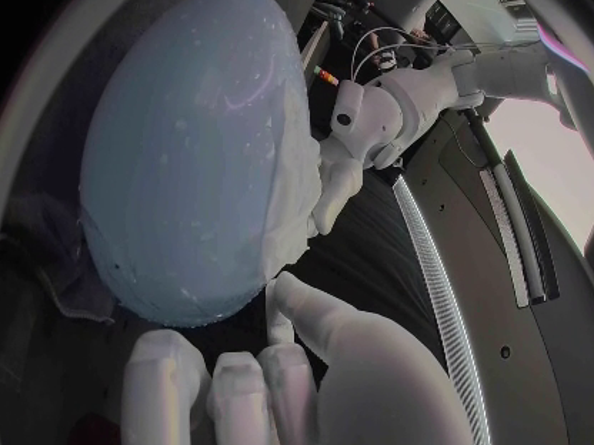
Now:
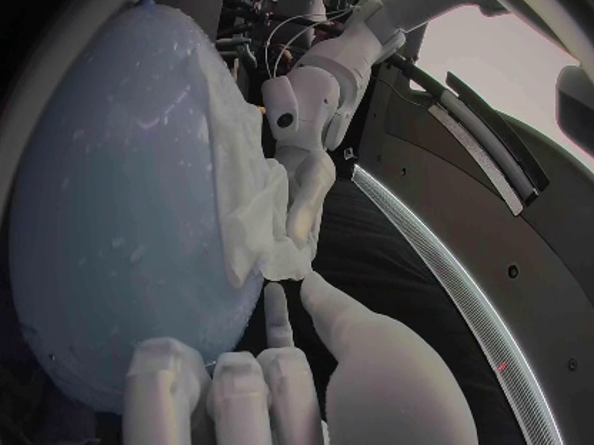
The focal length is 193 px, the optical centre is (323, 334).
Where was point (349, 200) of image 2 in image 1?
[382, 205]
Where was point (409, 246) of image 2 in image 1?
[422, 277]
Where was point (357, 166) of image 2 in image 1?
[402, 178]
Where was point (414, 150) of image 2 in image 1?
[458, 194]
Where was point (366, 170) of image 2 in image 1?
[408, 186]
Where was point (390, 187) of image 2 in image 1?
[424, 215]
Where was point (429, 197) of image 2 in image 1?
[455, 244]
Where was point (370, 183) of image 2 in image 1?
[408, 200]
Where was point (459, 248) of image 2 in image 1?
[465, 305]
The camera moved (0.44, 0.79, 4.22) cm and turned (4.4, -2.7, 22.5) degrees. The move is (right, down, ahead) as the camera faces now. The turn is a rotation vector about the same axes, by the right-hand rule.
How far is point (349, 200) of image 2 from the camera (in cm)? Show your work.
Match in image 1: (382, 205)
Lens distortion: too large to triangulate
Estimated depth ≈ 182.6 cm
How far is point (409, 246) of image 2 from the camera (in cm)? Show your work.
Match in image 1: (422, 277)
Lens distortion: too large to triangulate
Estimated depth ≈ 167.1 cm
